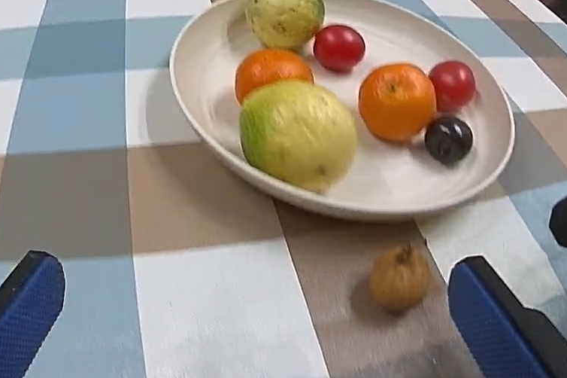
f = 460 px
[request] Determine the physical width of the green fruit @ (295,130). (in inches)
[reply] To fit around the green fruit @ (295,130), the fingers should spread 2.0 inches.
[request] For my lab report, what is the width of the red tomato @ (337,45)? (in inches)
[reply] The estimated width of the red tomato @ (337,45) is 1.2 inches.
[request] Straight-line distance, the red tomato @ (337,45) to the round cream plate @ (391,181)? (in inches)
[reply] Straight-line distance, the red tomato @ (337,45) to the round cream plate @ (391,181): 3.6 inches.
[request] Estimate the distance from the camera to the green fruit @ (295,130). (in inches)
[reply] The range from the camera to the green fruit @ (295,130) is 7.2 inches.
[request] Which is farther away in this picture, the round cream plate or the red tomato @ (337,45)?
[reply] Out of the round cream plate and the red tomato @ (337,45), the one further from the camera is the red tomato.
